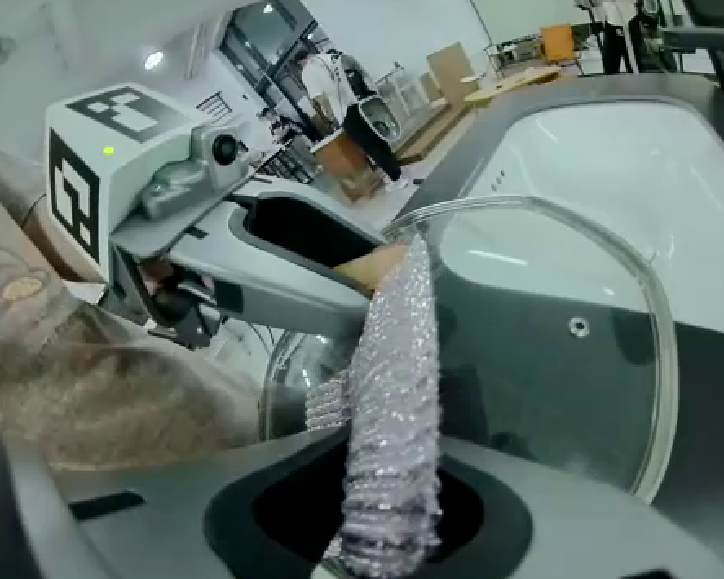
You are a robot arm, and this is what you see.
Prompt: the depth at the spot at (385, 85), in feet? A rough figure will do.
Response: 10 feet from the camera.

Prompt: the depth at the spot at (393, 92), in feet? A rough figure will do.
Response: 11 feet from the camera.

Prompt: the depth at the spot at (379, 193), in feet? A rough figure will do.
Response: 9 feet from the camera.

